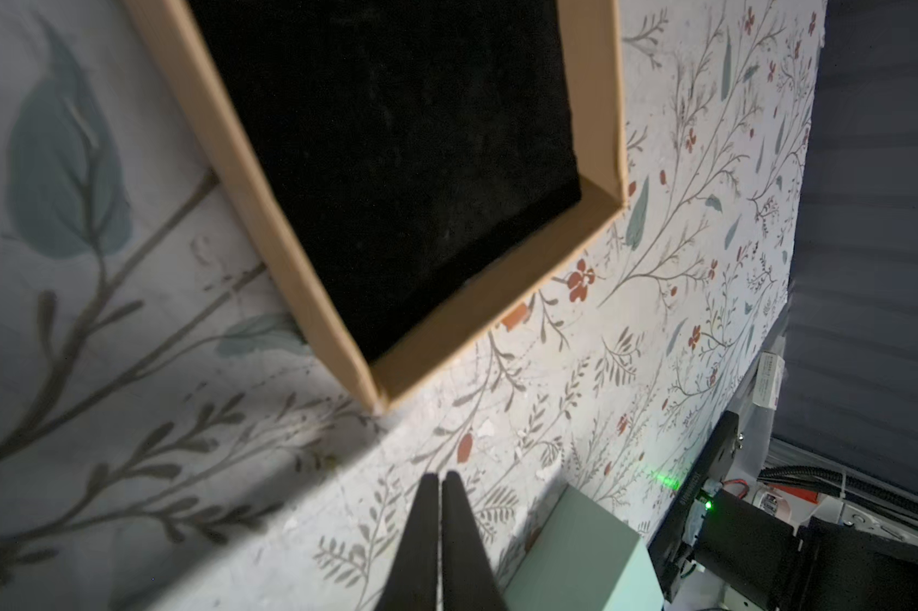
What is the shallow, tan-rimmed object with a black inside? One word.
Tray
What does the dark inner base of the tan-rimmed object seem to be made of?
Black felt or foam-like material
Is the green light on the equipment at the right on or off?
The green light is on.
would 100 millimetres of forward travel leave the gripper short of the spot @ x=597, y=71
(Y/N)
N
